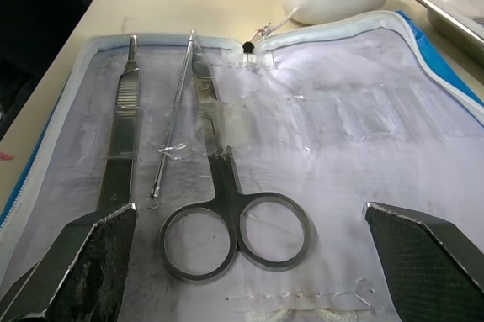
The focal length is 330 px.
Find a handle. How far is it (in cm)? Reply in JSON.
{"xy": [208, 207], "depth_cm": 10.7}
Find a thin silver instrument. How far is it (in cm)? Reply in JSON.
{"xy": [152, 203], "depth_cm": 10.8}
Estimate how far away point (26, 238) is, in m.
0.09
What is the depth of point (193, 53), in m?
0.17
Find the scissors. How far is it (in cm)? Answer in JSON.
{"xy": [229, 205], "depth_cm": 10.7}
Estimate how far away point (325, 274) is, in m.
0.09
